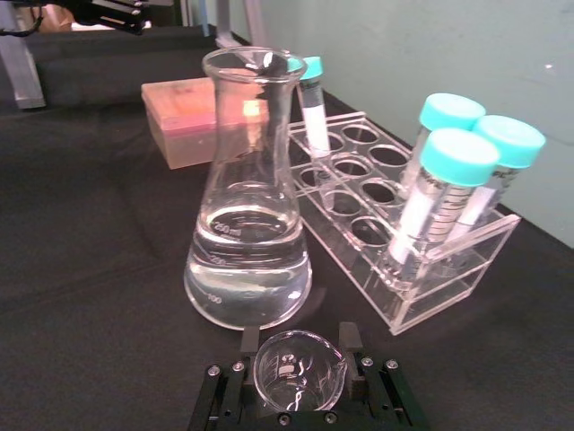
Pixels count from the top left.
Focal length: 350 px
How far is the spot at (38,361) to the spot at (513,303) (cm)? About 31.4 cm.
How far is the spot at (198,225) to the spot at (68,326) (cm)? About 10.5 cm.
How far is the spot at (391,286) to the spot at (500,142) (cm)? About 10.1 cm.
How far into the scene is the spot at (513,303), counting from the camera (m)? About 0.258 m.
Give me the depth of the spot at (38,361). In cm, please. About 19.7 cm.
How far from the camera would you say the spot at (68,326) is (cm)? About 21.4 cm.
